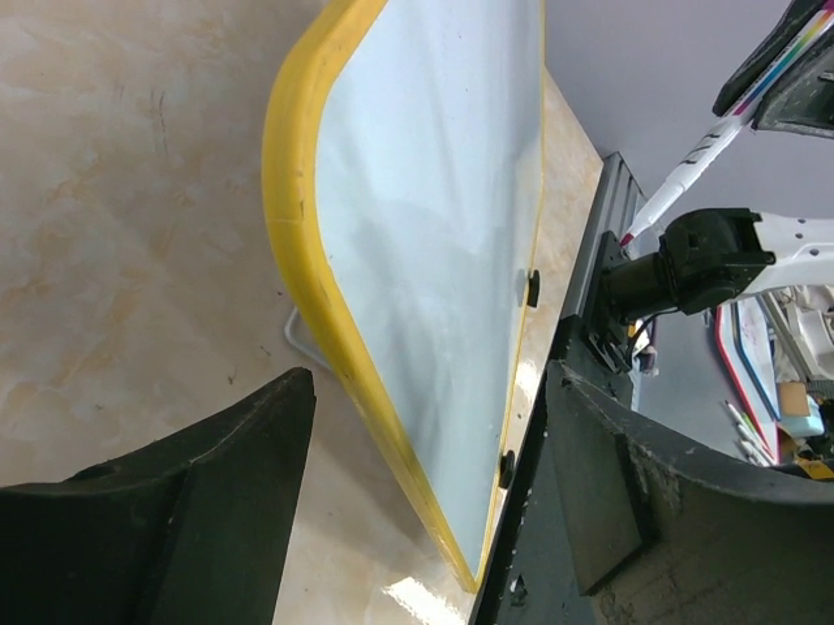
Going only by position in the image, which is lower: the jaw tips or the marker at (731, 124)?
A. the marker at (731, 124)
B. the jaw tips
B. the jaw tips
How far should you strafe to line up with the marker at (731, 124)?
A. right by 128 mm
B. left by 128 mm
A. right by 128 mm
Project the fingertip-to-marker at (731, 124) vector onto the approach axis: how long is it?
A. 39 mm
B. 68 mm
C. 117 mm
C. 117 mm
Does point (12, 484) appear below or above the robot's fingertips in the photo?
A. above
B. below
B. below
